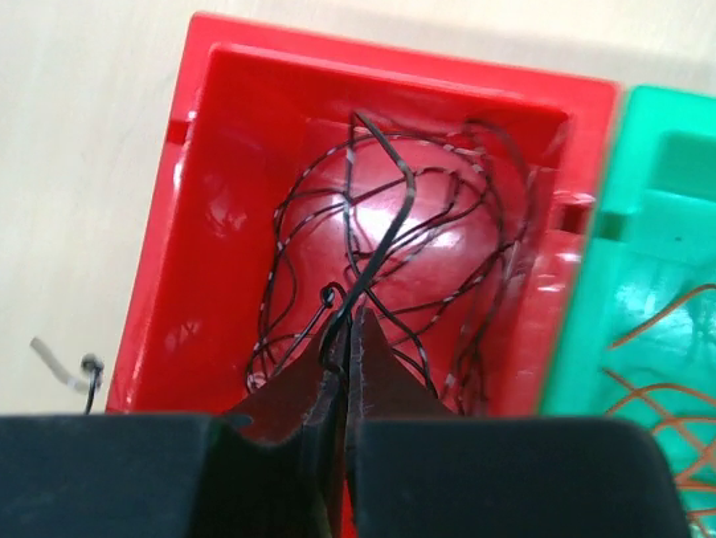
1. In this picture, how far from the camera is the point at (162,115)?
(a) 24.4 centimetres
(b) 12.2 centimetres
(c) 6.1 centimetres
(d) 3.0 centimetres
a
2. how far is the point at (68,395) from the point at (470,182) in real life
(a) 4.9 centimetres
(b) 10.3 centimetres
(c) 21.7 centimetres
c
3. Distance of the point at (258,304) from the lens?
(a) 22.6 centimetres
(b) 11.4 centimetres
a
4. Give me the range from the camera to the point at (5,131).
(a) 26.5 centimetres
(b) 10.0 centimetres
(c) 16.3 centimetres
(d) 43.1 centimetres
a
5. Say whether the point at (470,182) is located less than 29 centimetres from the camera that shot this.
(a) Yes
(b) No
a
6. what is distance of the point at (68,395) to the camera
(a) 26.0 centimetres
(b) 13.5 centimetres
a
